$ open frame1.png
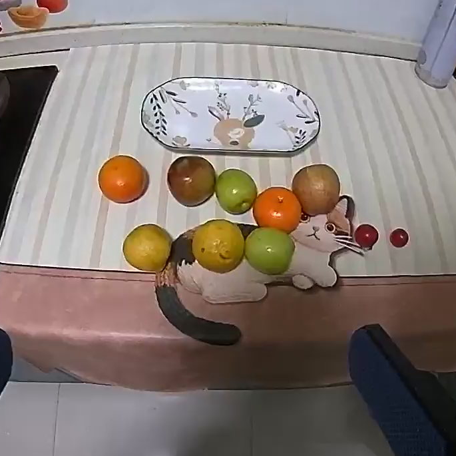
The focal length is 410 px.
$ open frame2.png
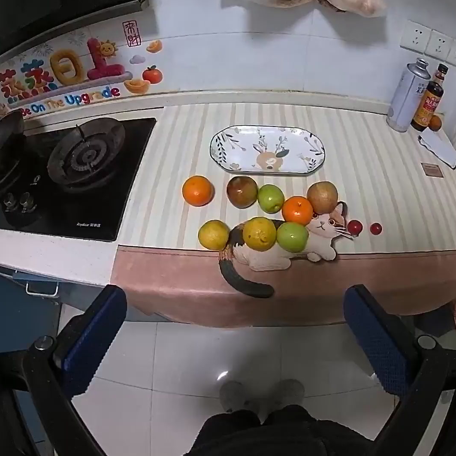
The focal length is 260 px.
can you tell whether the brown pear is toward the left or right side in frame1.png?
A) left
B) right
B) right
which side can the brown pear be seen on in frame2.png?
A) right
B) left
A) right
